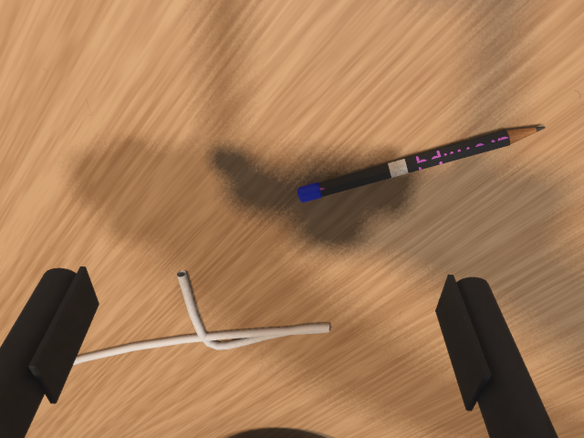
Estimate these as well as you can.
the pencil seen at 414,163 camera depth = 217 millimetres
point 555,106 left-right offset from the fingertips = 127 millimetres right
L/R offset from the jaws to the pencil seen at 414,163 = 66 millimetres right
